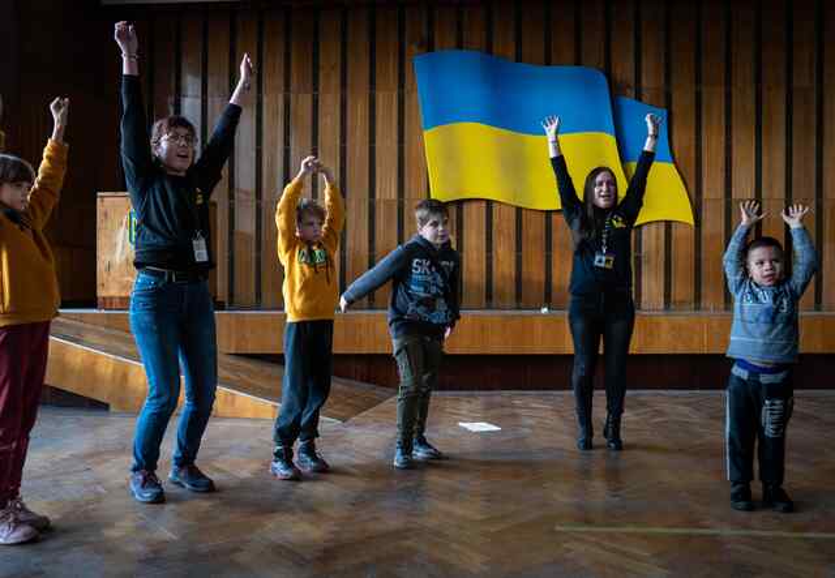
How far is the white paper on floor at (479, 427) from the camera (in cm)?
426.8
